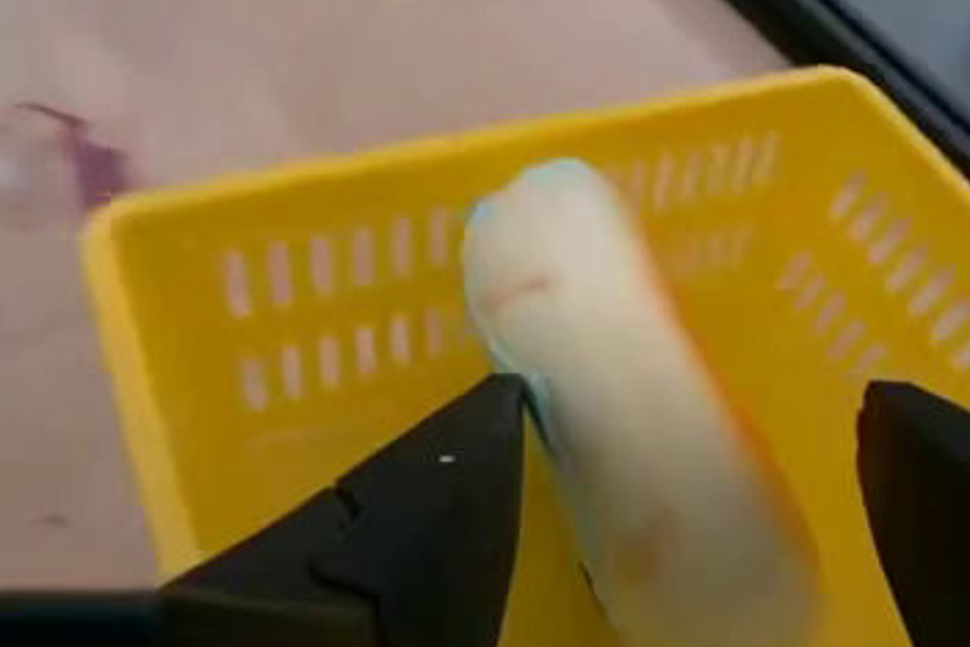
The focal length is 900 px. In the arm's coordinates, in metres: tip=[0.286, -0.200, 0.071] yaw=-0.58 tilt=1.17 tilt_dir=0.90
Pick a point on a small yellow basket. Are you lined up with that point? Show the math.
Small yellow basket: at (274, 277)
Spot straight below the gripper: (686, 414)
Offset right in the image ≈ -0.060 m
Offset up in the image ≈ 0.038 m
Image right, in the arm's axes = (cos(yaw), sin(yaw)) = (cos(-0.58), sin(-0.58)) = (0.836, -0.548)
Image up, in the arm's axes = (-sin(yaw), cos(yaw)) = (0.548, 0.836)
Move = offset right × image right + offset up × image up = -0.060 × (0.836, -0.548) + 0.038 × (0.548, 0.836) = (-0.029, 0.065) m
New position = tip + move = (0.286, -0.200) + (-0.029, 0.065) = (0.257, -0.135) m
Length of the move = √((-0.029)² + 0.065²) = 0.071 m
Lined up (within 0.02 m)? 0.071 ≥ 0.02, so no
